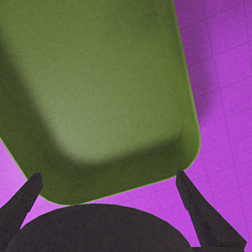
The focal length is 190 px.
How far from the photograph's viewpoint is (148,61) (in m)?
0.258

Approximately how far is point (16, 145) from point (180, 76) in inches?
8.74

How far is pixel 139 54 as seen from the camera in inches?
9.99

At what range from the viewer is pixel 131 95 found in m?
0.274

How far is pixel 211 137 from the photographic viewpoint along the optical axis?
0.310 m

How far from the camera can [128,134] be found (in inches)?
11.69

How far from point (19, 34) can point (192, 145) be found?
26.3 cm

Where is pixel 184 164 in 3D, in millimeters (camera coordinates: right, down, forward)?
(77, 52, 256)

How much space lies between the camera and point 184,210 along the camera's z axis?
366 mm

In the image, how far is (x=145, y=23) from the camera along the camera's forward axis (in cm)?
24.0

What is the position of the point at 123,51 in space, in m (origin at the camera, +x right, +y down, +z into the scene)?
(-0.004, -0.098, 0.251)

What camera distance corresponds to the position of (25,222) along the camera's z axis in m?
0.357

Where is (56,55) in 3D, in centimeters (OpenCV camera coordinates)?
(-9.1, -9.2, 24.8)

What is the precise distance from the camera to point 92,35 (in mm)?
242

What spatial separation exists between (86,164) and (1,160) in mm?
138

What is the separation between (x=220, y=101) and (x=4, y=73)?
12.06 inches

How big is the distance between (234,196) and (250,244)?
143mm
